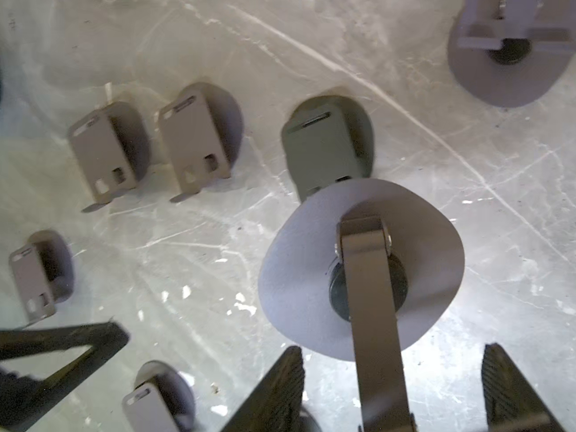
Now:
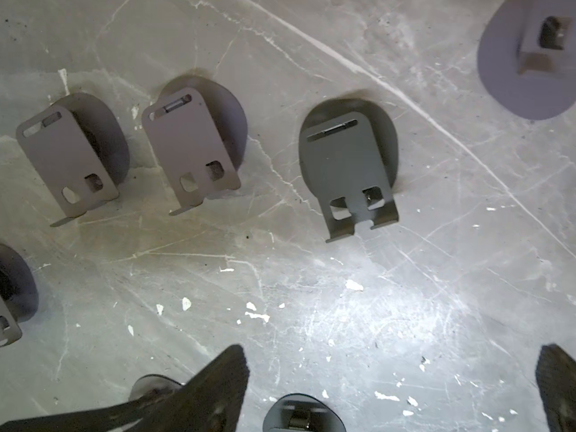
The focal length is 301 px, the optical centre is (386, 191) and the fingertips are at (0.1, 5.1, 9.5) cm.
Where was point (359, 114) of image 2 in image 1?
[333, 106]
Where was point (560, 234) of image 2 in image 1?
[544, 230]
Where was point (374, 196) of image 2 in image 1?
[347, 185]
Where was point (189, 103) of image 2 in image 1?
[194, 103]
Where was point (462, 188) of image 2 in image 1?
[437, 179]
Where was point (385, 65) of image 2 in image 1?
[362, 62]
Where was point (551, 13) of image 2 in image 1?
out of view
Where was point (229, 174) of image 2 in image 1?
[222, 166]
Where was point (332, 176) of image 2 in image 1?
[308, 166]
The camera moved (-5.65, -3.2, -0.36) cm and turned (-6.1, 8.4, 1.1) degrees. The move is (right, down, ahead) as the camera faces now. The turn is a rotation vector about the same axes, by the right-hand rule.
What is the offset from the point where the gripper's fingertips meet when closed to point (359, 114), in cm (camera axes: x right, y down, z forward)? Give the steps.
Same point in image 1: (333, 106)
Lens distortion: small
Corrected for the turn = (333, 106) rotated by (6.1, -8.4, -1.1) degrees = (281, 68)
Shift in x = 281 - 359 = -78 px
Pixels from centre = 281 - 386 = -105 px
Depth = (focal length · move right - pixels from centre · move ahead) / shift = (301 · (-5.65) - (-105) · (-0.36)) / (-78) = (-1700.65 - 37.8) / (-78) = -1738.45 / (-78) = 22.3 cm
Right of the camera ≈ -2.0 cm
Down from the camera ≈ -5.3 cm
Offset = (right, down, depth) - fingertips = (-2.0, -5.3, 22.3) - (0.1, 5.1, 9.5) = (-2.1, -10.4, 12.8) cm
Would the fingertips close on that exact spot? no
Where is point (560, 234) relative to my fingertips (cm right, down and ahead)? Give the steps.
Same point in image 1: (544, 230)
Lens distortion: small
Corrected for the turn = (544, 230) rotated by (6.1, -8.4, -1.1) degrees = (491, 194)
Shift in x = 491 - 560 = -69 px
Pixels from centre = 491 - 386 = 105 px
Depth = (focal length · move right - pixels from centre · move ahead) / shift = (301 · (-5.65) - 105 · (-0.36)) / (-69) = (-1700.65 - (-37.8)) / (-69) = -1662.85 / (-69) = 24.1 cm
Right of the camera ≈ 13.9 cm
Down from the camera ≈ 3.2 cm
Offset = (right, down, depth) - fingertips = (13.9, 3.2, 24.1) - (0.1, 5.1, 9.5) = (13.8, -1.9, 14.6) cm
Would the fingertips close on that exact spot? no
